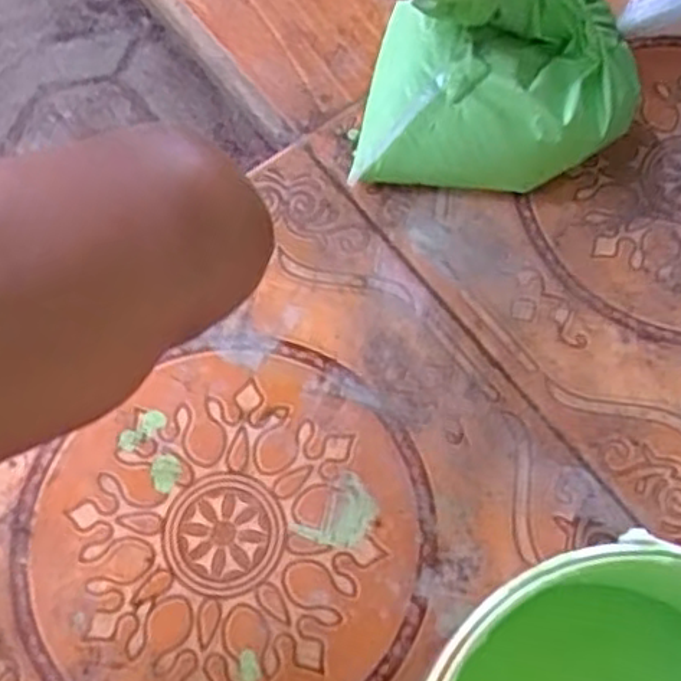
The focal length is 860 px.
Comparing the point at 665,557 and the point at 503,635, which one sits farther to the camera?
the point at 503,635

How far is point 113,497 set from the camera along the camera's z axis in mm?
534

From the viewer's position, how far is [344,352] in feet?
1.852

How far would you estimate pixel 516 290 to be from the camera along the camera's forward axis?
1.907 feet

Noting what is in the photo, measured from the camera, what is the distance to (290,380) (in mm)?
558

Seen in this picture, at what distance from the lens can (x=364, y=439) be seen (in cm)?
54.3

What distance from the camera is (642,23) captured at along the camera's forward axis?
638 millimetres

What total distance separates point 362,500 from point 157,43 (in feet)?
1.339

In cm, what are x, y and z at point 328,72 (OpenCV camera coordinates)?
(-0.9, -20.2, 64.9)

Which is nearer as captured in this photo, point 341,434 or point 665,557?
point 665,557

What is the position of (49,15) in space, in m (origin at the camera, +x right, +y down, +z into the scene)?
(-0.239, -0.267, 0.712)

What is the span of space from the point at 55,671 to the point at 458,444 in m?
0.270

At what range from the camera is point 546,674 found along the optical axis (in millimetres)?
419

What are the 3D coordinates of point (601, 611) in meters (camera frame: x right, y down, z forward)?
(0.126, 0.131, 0.418)

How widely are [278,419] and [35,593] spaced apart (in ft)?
0.574

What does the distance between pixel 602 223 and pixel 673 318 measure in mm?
82

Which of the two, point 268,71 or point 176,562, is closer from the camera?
point 176,562

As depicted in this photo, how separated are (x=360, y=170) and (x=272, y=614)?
0.299 meters

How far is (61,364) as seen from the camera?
1.104 ft

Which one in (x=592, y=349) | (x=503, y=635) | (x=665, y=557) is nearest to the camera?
(x=665, y=557)

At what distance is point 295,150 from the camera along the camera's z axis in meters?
0.628

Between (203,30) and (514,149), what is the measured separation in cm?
26.2

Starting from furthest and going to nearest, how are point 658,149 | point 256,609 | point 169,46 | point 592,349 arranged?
point 169,46 > point 658,149 > point 592,349 > point 256,609
